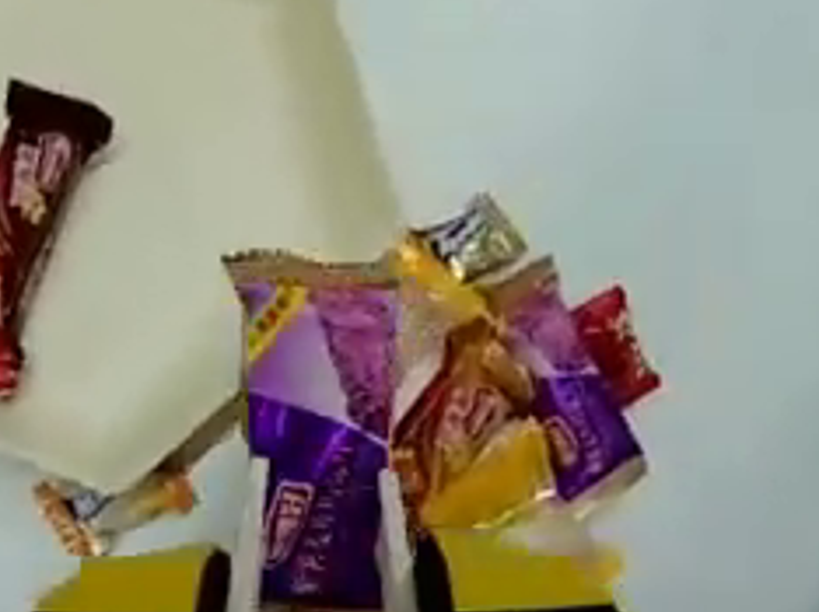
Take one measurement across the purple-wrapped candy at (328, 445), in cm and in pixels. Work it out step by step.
Real span ≈ 2.8 cm
Edge pixels: (250, 445), (386, 445)
Apparent span = 386 - 250 = 136 px
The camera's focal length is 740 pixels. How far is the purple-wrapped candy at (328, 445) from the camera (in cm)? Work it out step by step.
Depth = focal length · real span / apparent span = 740 · 2.8 / 136 = 15.2 cm
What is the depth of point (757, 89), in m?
0.34
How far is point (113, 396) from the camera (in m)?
0.21
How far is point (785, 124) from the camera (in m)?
0.34
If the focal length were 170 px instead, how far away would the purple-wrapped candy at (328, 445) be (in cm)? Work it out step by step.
Depth = focal length · real span / apparent span = 170 · 2.8 / 136 = 3.5 cm
